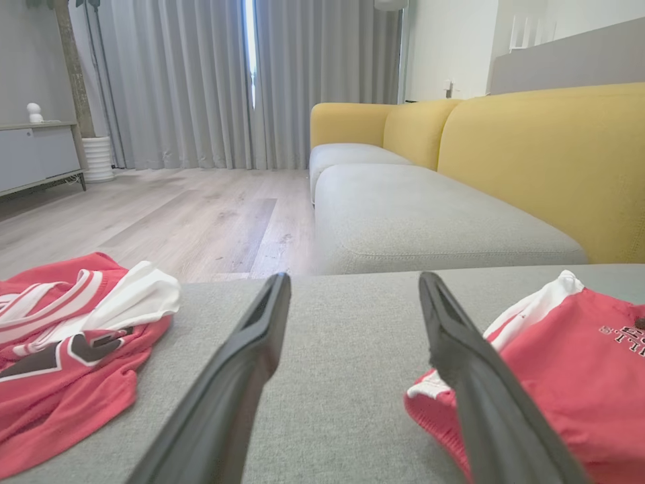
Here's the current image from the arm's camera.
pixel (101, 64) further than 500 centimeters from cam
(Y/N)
N
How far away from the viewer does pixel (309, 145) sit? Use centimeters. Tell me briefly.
Looking through the camera, pixel (309, 145) is about 365.0 centimeters away.
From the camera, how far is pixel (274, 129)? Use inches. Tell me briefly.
The z-distance from the camera to pixel (274, 129) is 141.2 inches.
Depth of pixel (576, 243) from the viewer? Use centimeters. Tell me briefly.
Relative to the camera, pixel (576, 243) sits at a depth of 68.1 centimeters.
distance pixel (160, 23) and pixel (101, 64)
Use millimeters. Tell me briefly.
A string stretched from pixel (160, 23) to pixel (101, 64) would measure 693 millimeters.
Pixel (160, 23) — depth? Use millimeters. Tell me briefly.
In camera coordinates, pixel (160, 23) has a depth of 3236 millimeters.
